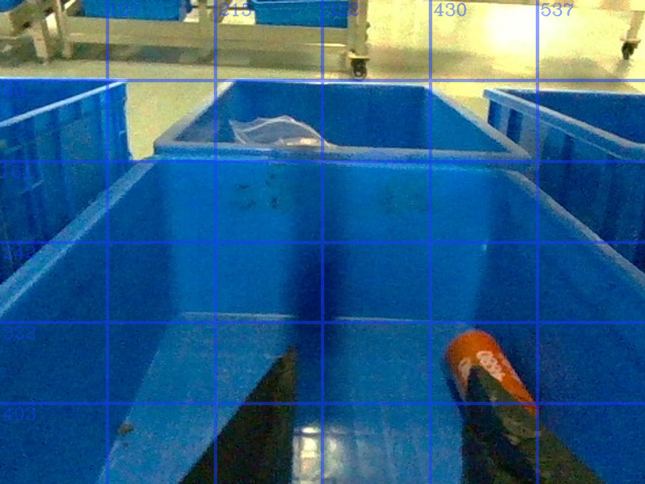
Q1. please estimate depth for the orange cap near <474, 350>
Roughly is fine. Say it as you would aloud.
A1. forty-two centimetres

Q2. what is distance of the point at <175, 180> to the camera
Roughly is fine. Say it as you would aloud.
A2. forty-seven centimetres

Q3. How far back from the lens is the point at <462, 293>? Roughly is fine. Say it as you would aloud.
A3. fifty-two centimetres

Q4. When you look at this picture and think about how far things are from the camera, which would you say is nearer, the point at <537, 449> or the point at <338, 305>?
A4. the point at <537, 449>

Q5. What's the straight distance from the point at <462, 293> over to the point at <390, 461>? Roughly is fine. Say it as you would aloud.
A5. twenty centimetres

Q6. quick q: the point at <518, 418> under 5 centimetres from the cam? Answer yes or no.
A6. no

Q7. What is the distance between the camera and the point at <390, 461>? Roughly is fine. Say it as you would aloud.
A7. thirty-seven centimetres

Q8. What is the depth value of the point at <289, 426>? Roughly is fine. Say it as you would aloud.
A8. nine centimetres

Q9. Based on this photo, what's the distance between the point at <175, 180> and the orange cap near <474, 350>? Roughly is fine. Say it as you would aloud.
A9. twenty-nine centimetres

